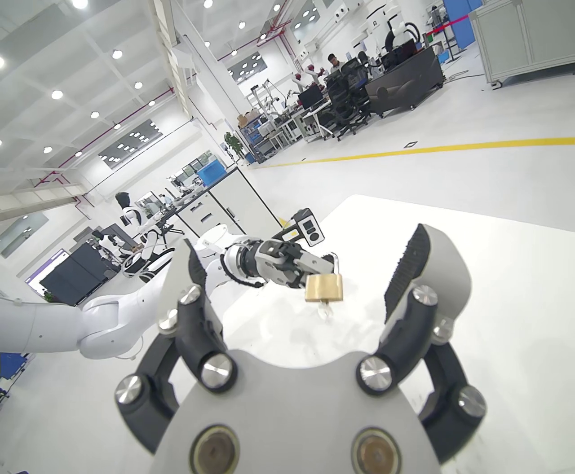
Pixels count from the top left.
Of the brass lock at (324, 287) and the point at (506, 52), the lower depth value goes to the brass lock at (324, 287).
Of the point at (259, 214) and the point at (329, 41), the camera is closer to the point at (259, 214).
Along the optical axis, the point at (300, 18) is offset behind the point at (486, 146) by 4.21 meters.
